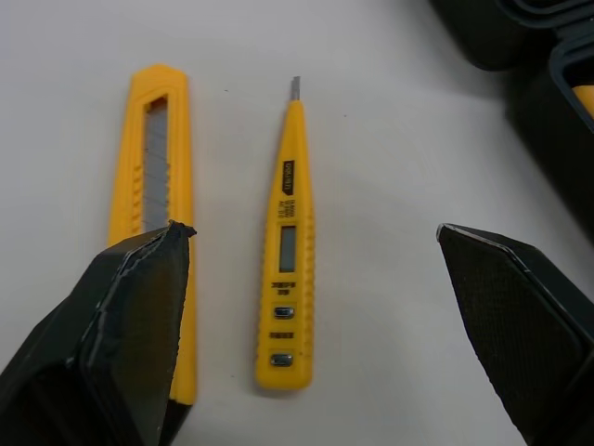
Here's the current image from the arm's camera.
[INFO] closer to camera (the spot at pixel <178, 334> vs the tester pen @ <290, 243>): The spot at pixel <178, 334>.
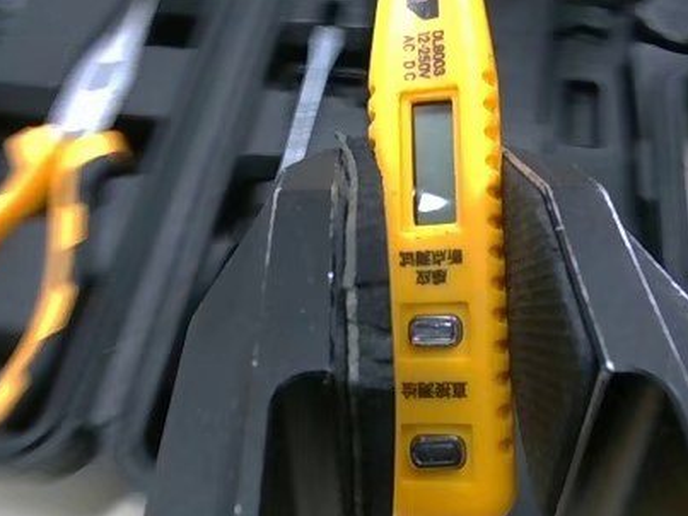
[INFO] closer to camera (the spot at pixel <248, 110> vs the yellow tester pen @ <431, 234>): The yellow tester pen @ <431, 234>.
